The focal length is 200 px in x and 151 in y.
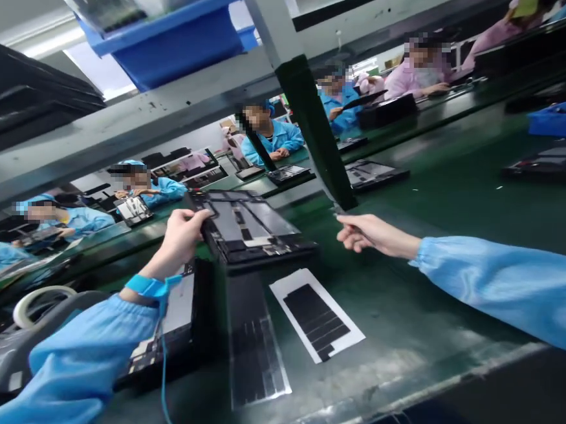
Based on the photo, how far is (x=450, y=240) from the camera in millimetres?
259

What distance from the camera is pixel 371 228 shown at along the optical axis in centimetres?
30.7

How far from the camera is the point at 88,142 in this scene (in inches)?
12.36

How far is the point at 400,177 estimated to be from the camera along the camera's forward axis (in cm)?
56.5

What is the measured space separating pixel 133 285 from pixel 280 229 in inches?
8.56

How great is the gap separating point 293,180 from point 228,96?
0.52m

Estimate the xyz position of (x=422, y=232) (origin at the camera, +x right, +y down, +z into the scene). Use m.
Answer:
(0.255, 0.050, 0.404)

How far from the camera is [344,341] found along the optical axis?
10.41 inches

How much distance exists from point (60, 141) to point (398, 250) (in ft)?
1.90

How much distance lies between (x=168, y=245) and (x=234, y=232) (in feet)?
0.29

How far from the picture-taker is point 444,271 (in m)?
0.24

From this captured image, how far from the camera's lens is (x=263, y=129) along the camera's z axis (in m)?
1.30

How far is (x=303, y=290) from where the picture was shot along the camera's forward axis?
34.9cm

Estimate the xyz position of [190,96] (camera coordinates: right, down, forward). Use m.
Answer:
(-0.159, -0.262, 0.322)

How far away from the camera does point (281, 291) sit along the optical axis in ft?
1.17

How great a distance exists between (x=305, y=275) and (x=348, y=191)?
0.26m

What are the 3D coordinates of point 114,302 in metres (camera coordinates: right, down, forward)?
(-0.178, 0.127, 0.196)
